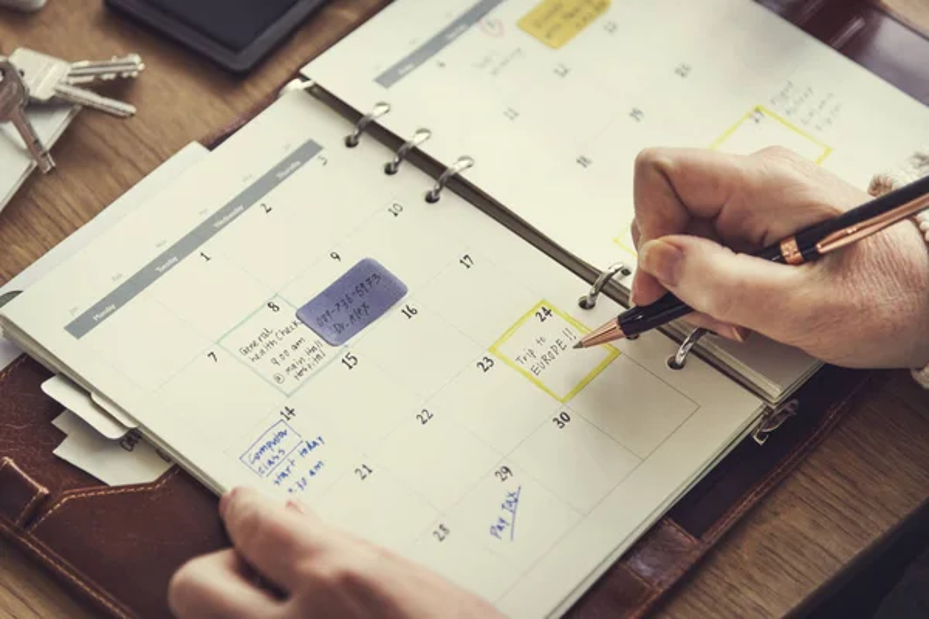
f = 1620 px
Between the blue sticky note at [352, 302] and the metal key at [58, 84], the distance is 11.8 cm.
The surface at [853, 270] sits 40.5 cm from the camera.
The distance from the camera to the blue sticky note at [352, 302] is 42.6 cm.
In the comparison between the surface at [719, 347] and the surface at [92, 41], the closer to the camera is the surface at [719, 347].
